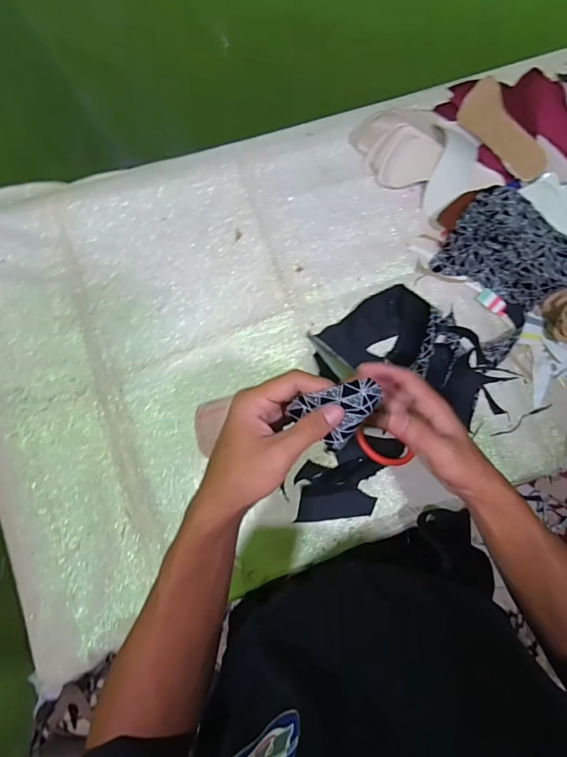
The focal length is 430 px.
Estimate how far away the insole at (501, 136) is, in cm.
65.8
